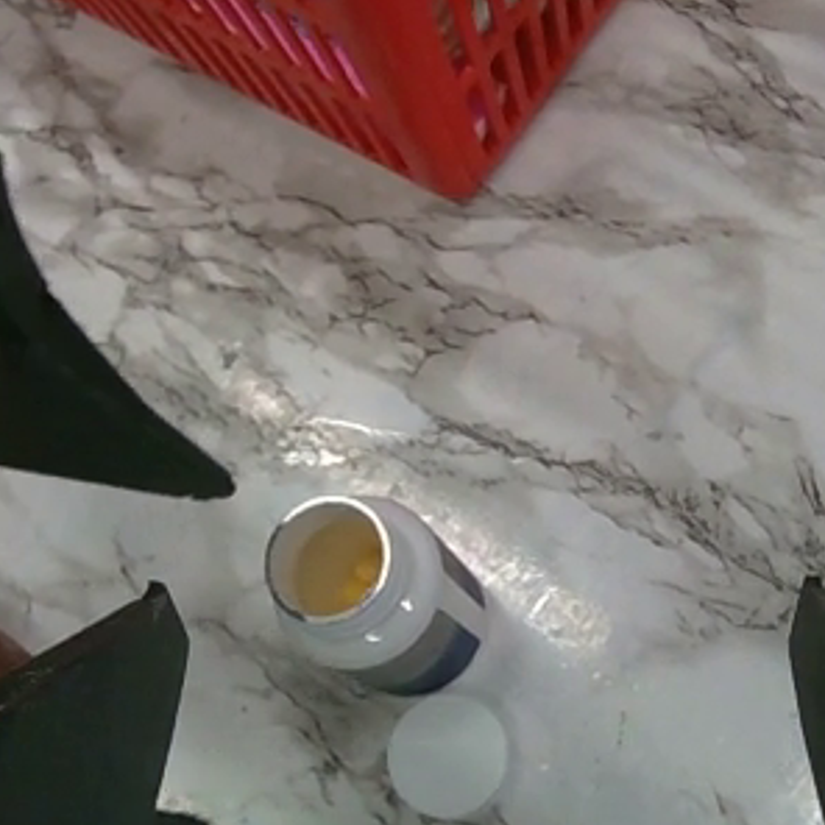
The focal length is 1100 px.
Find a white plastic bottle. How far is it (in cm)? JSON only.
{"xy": [374, 600], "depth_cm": 28.5}
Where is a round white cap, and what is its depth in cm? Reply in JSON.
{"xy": [450, 742], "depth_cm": 35.4}
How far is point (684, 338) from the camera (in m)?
0.39
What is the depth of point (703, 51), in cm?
42.1
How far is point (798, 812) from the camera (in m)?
0.33
